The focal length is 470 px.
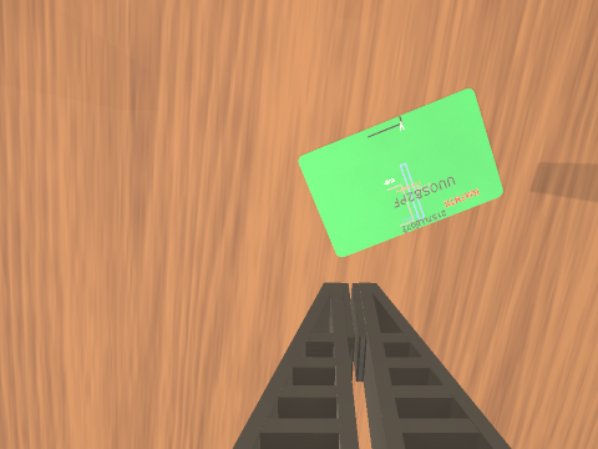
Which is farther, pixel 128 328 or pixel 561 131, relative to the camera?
pixel 128 328

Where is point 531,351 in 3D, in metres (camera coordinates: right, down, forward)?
(0.124, 0.068, 0.246)

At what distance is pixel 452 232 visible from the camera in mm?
229

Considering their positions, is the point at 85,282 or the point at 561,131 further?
the point at 85,282

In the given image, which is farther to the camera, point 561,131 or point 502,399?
point 502,399

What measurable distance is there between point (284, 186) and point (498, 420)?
0.18 metres

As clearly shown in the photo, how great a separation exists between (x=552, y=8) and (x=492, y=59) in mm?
32

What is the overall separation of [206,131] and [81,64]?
6.0cm

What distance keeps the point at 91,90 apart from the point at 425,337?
0.20 metres

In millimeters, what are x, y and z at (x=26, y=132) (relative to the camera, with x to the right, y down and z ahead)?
(-122, -41, 219)

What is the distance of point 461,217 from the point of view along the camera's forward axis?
0.23 meters

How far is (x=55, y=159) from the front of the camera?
222mm

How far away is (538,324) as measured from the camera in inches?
9.51

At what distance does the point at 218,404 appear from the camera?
0.844ft

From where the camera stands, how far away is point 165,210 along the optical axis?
228 mm

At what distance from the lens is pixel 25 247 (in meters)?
0.23

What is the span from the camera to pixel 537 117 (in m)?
0.21

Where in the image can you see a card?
[403,173]
